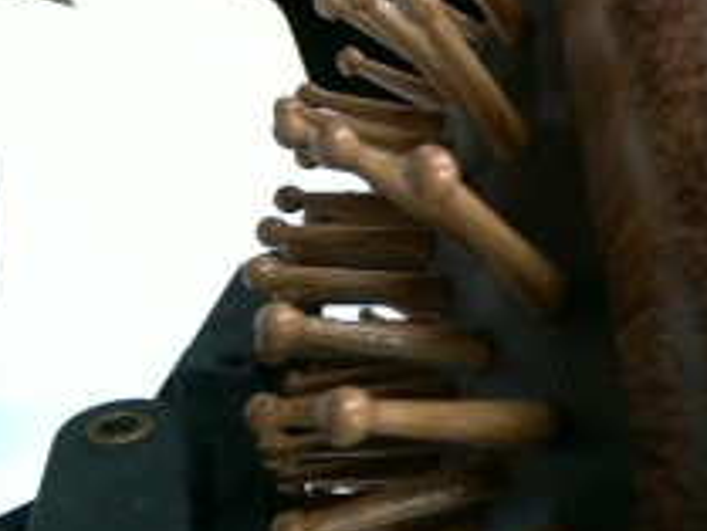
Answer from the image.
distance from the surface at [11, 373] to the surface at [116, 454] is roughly 26 cm
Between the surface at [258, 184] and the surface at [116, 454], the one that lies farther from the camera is the surface at [258, 184].
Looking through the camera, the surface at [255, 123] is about 50 cm away.
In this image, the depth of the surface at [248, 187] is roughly 47 cm.
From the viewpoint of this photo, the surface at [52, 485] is 7 cm away.
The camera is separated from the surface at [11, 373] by 31 cm.
